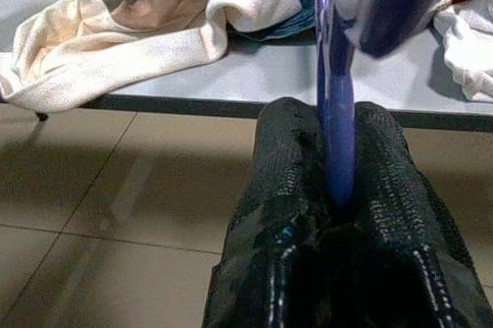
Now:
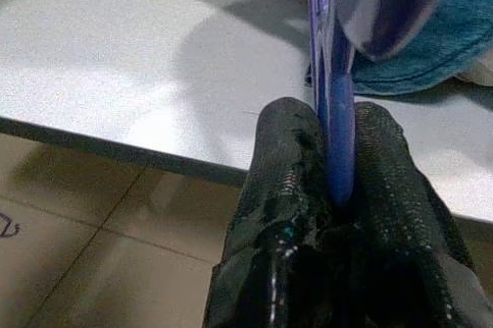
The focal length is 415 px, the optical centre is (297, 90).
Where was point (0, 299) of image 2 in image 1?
out of view
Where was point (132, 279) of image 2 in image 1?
[98, 274]
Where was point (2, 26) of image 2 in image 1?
out of view
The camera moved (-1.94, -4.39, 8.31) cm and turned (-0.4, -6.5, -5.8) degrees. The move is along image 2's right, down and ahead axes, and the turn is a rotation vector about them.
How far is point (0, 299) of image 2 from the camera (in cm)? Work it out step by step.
Match in image 1: out of view, so can't triangulate
Depth ≈ 88.0 cm
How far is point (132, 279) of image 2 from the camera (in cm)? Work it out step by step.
Match in image 1: (98, 274)
Lens distortion: small
Without the rotation = (98, 274) rotated by (0.4, 6.5, 5.8) degrees = (137, 244)
Parallax in y = 244 - 279 = -35 px
Pixels from centre = 244 - 90 = 154 px
Depth = (focal length × move down - pixels from centre × move ahead) / parallax = (415 × (-4.39) - 154 × 8.31) / (-35) = (-1821.85 - 1279.74) / (-35) = -3101.59 / (-35) = 88.6 cm
